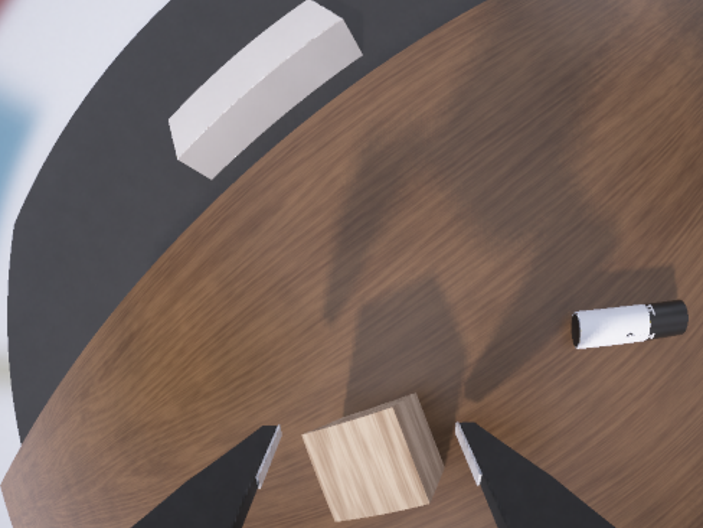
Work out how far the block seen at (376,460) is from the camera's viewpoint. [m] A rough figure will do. 0.10 m
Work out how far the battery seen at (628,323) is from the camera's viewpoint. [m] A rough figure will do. 0.09 m
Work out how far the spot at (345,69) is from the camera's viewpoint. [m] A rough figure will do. 1.28 m
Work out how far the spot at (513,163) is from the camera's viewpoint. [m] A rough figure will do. 0.14 m
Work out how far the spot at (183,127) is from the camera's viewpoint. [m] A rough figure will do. 1.27 m
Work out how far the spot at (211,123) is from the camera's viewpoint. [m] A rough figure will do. 1.19 m
